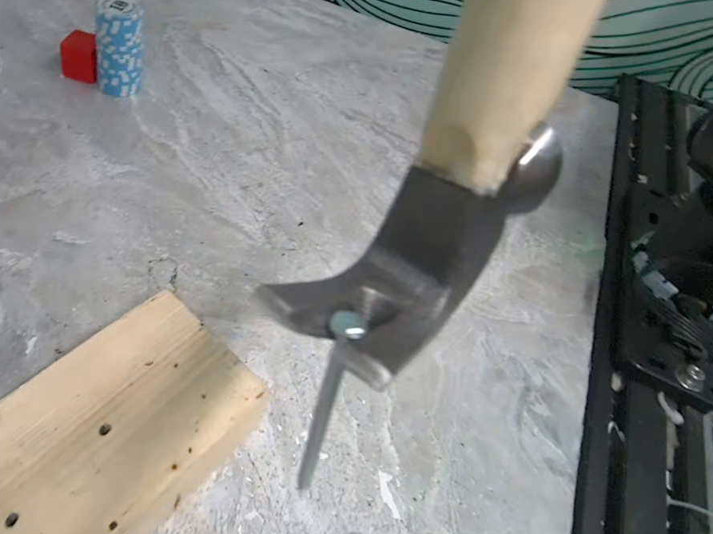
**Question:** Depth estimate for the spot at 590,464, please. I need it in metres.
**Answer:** 0.344 meters

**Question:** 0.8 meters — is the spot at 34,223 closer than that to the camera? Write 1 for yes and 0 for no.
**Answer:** 1

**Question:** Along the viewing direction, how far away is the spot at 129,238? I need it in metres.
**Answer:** 0.344 meters

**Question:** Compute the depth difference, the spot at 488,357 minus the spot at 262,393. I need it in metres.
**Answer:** 0.112 meters

